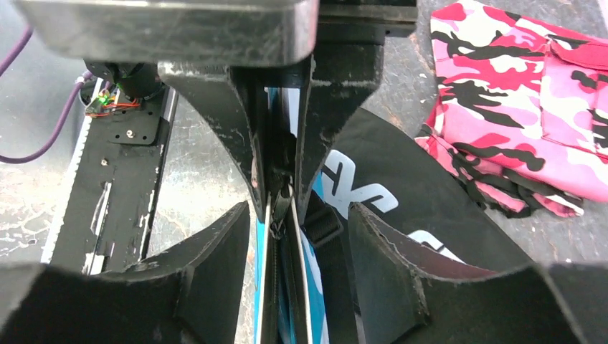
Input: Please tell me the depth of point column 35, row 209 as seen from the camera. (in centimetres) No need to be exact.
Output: Its depth is about 42 centimetres.
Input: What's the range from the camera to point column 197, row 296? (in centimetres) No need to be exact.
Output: The depth is 7 centimetres.
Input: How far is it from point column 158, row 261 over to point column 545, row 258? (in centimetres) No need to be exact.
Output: ~48 centimetres
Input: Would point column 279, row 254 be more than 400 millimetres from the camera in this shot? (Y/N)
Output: N.
